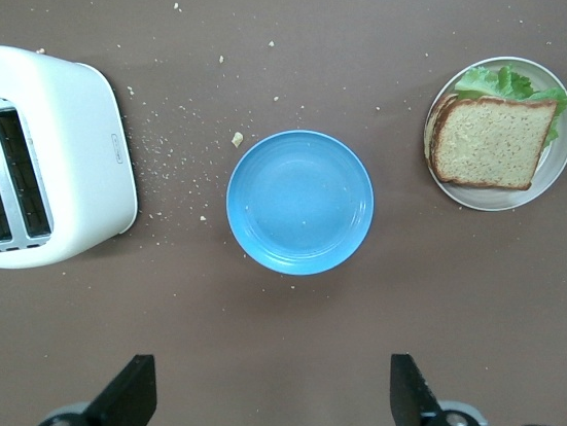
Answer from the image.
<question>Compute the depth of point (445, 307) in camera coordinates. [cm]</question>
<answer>approximately 58 cm</answer>
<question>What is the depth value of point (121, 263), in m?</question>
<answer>approximately 0.59 m</answer>
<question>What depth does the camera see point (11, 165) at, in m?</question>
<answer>approximately 0.41 m</answer>
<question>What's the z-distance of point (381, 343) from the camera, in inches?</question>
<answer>approximately 23 in</answer>
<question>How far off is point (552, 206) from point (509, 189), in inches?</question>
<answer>approximately 3 in</answer>
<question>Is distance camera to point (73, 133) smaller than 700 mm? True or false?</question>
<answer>true</answer>
